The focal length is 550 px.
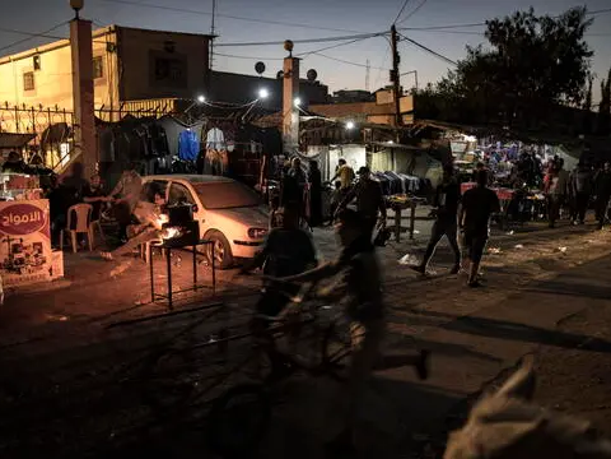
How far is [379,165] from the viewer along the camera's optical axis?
807 inches

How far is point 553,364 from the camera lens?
19.1 ft

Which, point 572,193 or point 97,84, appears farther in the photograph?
point 97,84

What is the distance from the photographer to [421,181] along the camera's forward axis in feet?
66.9

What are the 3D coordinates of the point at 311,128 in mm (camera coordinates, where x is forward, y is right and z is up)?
(19655, 209, 3628)

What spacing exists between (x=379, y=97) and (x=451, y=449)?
84.3ft

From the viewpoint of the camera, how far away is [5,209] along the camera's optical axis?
27.5ft

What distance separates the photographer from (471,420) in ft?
7.00

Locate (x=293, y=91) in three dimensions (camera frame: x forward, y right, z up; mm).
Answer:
(18431, -403, 4640)

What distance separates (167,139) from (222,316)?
9.37 meters

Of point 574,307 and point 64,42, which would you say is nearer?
point 574,307

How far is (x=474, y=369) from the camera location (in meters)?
5.66

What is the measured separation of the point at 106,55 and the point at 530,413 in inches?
926

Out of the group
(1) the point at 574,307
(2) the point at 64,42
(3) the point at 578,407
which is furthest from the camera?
(2) the point at 64,42

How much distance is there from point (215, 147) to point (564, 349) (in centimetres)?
1234

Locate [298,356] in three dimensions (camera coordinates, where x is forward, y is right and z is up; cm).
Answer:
(472, -6, -109)

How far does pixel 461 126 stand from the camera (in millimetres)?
21356

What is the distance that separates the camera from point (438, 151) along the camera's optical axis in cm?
2115

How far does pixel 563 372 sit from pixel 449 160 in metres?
16.4

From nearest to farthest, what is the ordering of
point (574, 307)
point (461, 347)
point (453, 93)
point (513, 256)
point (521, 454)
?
1. point (521, 454)
2. point (461, 347)
3. point (574, 307)
4. point (513, 256)
5. point (453, 93)

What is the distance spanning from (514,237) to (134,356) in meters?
11.4

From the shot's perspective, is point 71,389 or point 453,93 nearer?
point 71,389

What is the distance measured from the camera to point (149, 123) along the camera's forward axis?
15.2m
